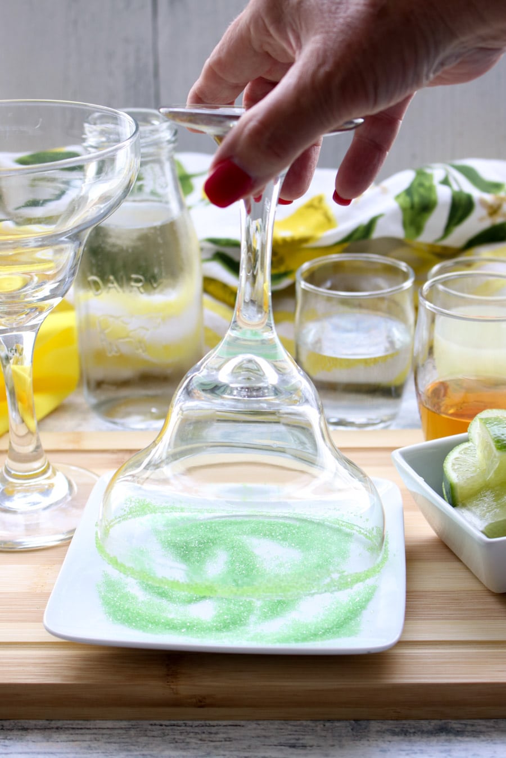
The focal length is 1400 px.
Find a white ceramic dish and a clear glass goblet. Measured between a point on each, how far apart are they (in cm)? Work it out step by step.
White ceramic dish: pixel (102, 630), depth ~ 52.4 cm
Clear glass goblet: pixel (241, 466), depth ~ 57.2 cm
Offset in the image plane ~ 7.8 cm
Depth offset = 57.2 - 52.4 = 4.8 cm
Distance = sqrt(offset in the image plane**2 + depth offset**2) = sqrt(7.8**2 + 4.8**2) = 9.2 cm
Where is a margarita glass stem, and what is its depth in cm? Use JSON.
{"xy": [256, 266], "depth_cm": 54.4}
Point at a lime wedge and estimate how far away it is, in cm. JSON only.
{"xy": [462, 474], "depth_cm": 57.8}
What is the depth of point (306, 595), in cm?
54.3
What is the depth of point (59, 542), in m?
0.613
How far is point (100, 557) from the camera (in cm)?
57.1
